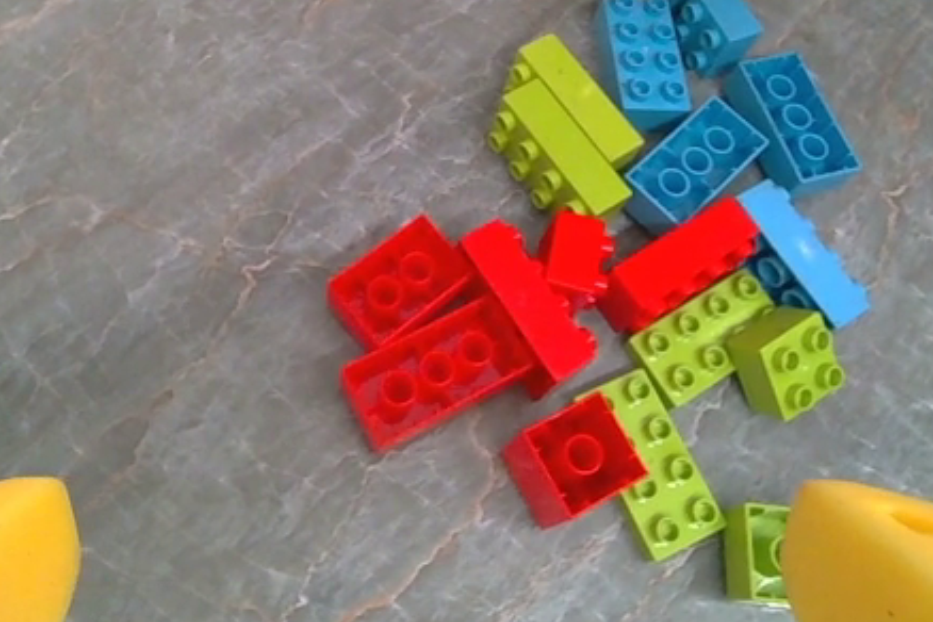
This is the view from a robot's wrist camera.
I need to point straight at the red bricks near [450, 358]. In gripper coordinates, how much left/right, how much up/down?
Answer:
0.3 in to the right / 4.3 in down.
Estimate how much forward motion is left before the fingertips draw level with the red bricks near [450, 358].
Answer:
7.1 in.
